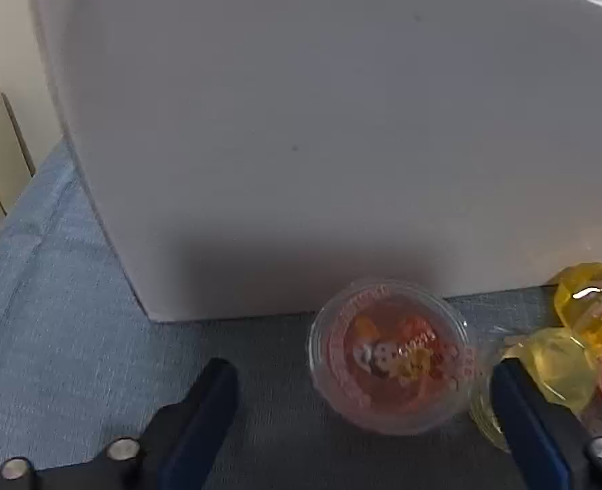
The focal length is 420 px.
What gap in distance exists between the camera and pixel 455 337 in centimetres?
11.2

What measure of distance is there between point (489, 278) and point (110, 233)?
0.422 feet

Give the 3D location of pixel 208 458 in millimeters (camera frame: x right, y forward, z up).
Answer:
(-24, 91, -51)

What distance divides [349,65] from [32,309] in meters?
0.151

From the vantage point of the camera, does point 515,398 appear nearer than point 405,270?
Yes

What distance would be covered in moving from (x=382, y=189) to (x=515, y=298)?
0.299 feet

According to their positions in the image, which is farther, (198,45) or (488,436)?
(488,436)

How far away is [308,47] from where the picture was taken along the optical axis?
70 mm

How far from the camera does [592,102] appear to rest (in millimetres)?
81

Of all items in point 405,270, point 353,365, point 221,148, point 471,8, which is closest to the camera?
point 471,8

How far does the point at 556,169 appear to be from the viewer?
9.9cm

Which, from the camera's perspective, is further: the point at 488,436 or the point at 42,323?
the point at 42,323

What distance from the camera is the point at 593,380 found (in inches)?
4.08

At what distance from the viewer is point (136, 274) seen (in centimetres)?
12.1

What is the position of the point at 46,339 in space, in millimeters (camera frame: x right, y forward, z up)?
(-100, 137, -35)

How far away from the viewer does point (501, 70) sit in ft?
0.246

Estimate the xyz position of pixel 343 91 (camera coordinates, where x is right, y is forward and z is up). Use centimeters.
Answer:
(0.8, 7.8, 3.0)

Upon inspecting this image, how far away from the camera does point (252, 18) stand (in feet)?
0.213

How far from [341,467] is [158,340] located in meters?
0.075

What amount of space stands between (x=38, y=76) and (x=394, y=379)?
25.55 inches

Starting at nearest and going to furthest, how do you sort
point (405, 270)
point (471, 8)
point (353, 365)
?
point (471, 8) → point (353, 365) → point (405, 270)

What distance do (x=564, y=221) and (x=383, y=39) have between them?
0.305ft

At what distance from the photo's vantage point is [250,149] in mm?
88
